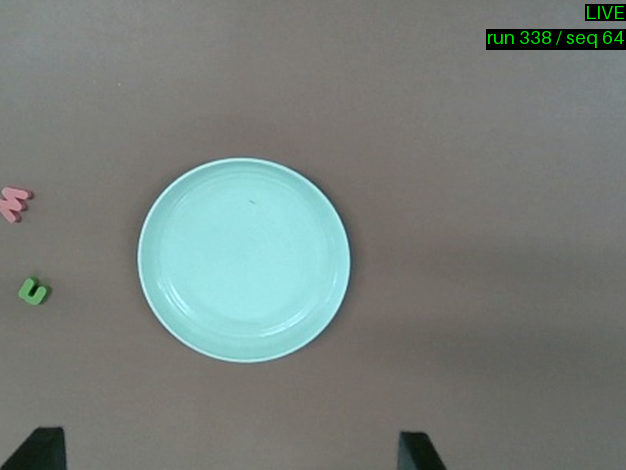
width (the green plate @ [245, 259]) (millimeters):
200
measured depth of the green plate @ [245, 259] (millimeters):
550
